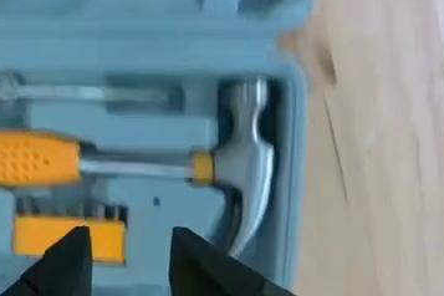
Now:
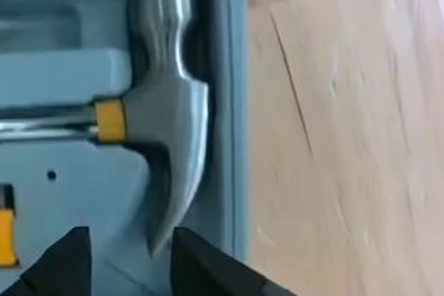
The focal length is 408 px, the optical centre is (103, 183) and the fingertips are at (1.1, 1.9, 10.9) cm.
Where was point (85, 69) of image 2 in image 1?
[186, 129]
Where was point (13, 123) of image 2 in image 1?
[132, 163]
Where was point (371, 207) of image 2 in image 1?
[392, 250]
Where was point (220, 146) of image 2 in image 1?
[280, 193]
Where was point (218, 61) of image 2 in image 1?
[283, 133]
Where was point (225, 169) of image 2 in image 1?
[283, 211]
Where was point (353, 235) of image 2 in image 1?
[378, 271]
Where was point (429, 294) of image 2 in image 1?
out of view
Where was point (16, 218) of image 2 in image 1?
[127, 230]
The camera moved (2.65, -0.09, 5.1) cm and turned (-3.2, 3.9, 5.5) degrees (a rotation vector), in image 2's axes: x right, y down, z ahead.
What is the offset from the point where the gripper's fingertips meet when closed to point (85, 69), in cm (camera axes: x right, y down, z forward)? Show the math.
Match in image 1: (186, 129)
Lens distortion: small
Without the rotation = (186, 129) rotated by (3.2, -3.9, -5.5) degrees = (151, 100)
Parallax in x = 151 - 85 = 66 px
Pixels from centre = 151 - 103 = 48 px
Depth = (focal length * move right - pixels from centre * move ahead) / parallax = (408 * 2.65 - 48 * 5.1) / 66 = (1081.2 - 244.8) / 66 = 836.4 / 66 = 12.7 cm
Right of the camera = (x - centre x) * depth / focal length = (85 - 103) * 12.7 / 408 = -0.6 cm
Down from the camera = (y - centre y) * depth / focal length = (69 - 183) * 12.7 / 408 = -3.5 cm
From the fingertips = (right, down, depth) - fingertips = (-0.6, -3.5, 12.7) - (1.1, 1.9, 10.9) = (-1.7, -5.4, 1.8) cm
Is that point where the fingertips would close? no
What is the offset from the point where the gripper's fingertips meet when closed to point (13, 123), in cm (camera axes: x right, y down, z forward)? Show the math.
Match in image 1: (132, 163)
Lens distortion: small
Without the rotation = (132, 163) rotated by (3.2, -3.9, -5.5) degrees = (101, 139)
Parallax in x = 101 - 13 = 88 px
Pixels from centre = 101 - 103 = -2 px
Depth = (focal length * move right - pixels from centre * move ahead) / parallax = (408 * 2.65 - (-2) * 5.1) / 88 = (1081.2 - (-10.2)) / 88 = 1091.4 / 88 = 12.4 cm
Right of the camera = (x - centre x) * depth / focal length = (13 - 103) * 12.4 / 408 = -2.7 cm
Down from the camera = (y - centre y) * depth / focal length = (123 - 183) * 12.4 / 408 = -1.8 cm
From the fingertips = (right, down, depth) - fingertips = (-2.7, -1.8, 12.4) - (1.1, 1.9, 10.9) = (-3.8, -3.7, 1.5) cm
Is that point where the fingertips would close? no
